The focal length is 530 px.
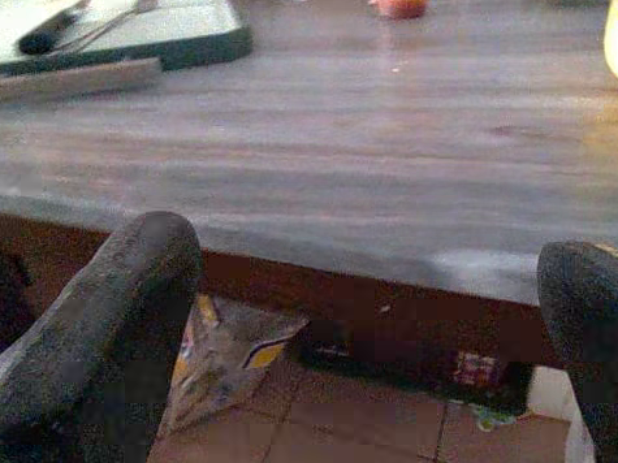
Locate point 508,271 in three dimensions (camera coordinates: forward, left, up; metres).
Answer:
(0.205, -0.078, -0.016)

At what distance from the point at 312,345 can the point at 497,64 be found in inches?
30.12

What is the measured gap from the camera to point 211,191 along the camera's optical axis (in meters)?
0.27

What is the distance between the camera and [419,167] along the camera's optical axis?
0.27m

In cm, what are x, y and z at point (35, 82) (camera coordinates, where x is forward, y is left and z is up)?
(38.4, 19.6, 10.7)

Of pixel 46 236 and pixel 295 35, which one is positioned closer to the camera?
pixel 46 236

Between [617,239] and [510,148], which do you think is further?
[510,148]

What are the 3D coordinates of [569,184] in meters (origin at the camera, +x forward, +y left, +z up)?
(0.243, -0.123, 0.022)

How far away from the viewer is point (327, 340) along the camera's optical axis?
1.02m

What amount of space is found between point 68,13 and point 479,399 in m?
0.87

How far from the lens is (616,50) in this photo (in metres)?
0.27

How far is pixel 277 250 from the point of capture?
24.2 centimetres

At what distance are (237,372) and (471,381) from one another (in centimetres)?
42.1

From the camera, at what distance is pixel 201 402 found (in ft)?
3.16

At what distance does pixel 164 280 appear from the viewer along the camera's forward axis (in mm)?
83

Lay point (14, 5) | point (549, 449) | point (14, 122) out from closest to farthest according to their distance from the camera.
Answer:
point (14, 122) → point (14, 5) → point (549, 449)

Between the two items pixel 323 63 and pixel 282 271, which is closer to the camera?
pixel 282 271

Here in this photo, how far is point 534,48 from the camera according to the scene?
39.9 centimetres

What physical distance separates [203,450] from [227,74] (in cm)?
76.4

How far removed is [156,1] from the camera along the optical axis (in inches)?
21.23

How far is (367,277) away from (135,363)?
0.536 ft

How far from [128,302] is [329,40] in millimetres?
423

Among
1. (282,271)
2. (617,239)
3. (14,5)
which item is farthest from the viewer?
(14,5)
